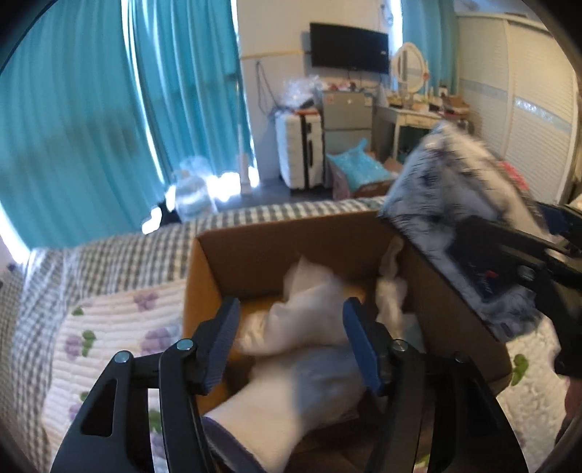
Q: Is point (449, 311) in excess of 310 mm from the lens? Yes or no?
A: No
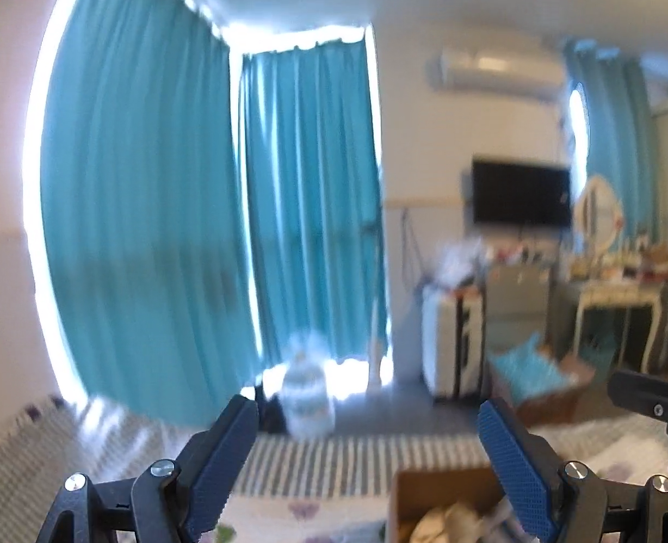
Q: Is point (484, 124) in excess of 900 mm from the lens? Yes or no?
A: Yes
